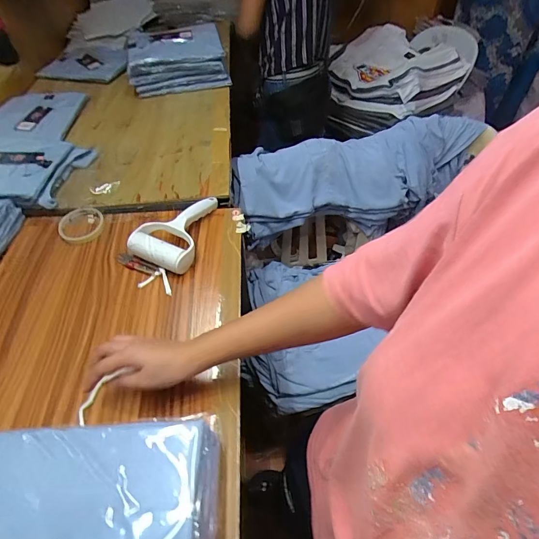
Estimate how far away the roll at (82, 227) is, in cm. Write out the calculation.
Edges: (57, 225), (103, 225)
True size ≈ 8.7 cm
Size in the image = 103 − 57 = 46 px
Focal length ≈ 370 px
Depth = focal length × true size / size in the image = 370 × 8.7 / 46 = 70.0 cm
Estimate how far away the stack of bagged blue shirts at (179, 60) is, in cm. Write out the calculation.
Edges: (126, 67), (225, 54)
True size ≈ 27.8 cm
Size in the image = √((225 − 126)² + (67 − 54)²) = 100 px
Depth = focal length × true size / size in the image = 370 × 27.8 / 100 = 102.9 cm
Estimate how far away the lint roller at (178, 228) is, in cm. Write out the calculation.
Edges: (209, 197), (176, 274)
True size ≈ 15.3 cm
Size in the image = √((209 − 176)² + (274 − 197)²) = 84 px
Depth = focal length × true size / size in the image = 370 × 15.3 / 84 = 67.4 cm
